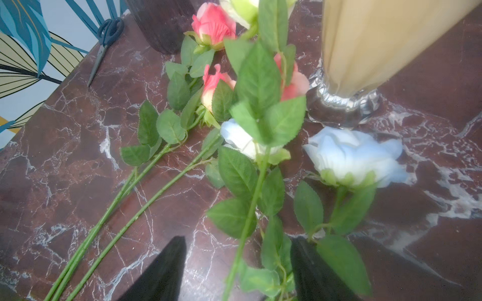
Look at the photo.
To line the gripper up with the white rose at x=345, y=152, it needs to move 9.9cm to the right.
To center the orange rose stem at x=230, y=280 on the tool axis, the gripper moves 0.8cm to the left and 11.4cm down.
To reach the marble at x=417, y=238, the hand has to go right.
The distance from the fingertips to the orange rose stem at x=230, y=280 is 12.2cm.
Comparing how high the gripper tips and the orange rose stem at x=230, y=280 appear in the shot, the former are higher.
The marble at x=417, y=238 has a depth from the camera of 16.8cm.
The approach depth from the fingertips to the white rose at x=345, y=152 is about 7.6cm.
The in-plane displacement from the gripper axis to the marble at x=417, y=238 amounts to 17.9cm to the right and 6.2cm down.
